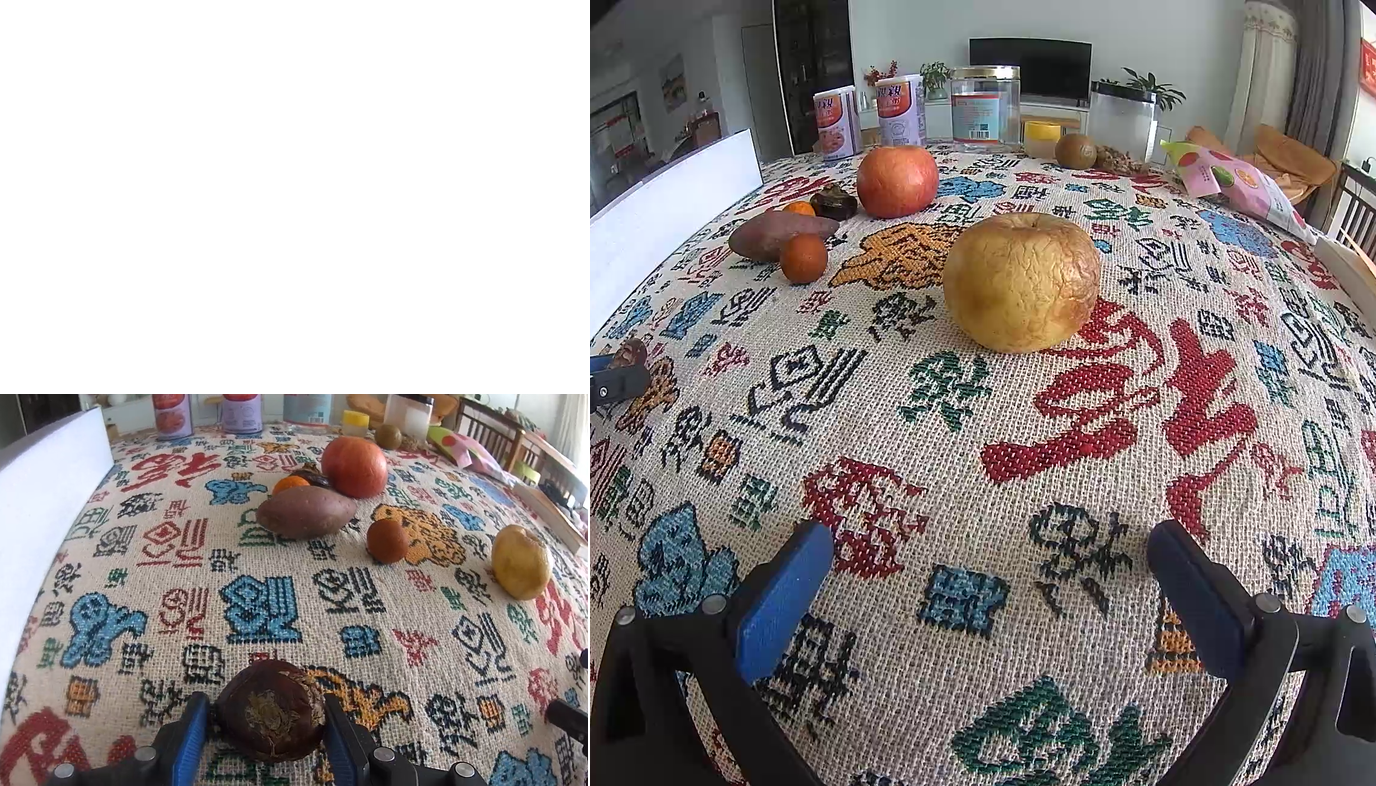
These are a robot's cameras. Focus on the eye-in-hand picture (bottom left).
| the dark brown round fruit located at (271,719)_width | 4 cm |
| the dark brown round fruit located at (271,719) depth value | 10 cm |
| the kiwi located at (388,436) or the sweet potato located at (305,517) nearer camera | the sweet potato |
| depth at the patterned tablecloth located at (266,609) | 16 cm |
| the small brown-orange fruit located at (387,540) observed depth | 17 cm |
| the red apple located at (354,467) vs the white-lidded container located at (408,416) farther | the white-lidded container |
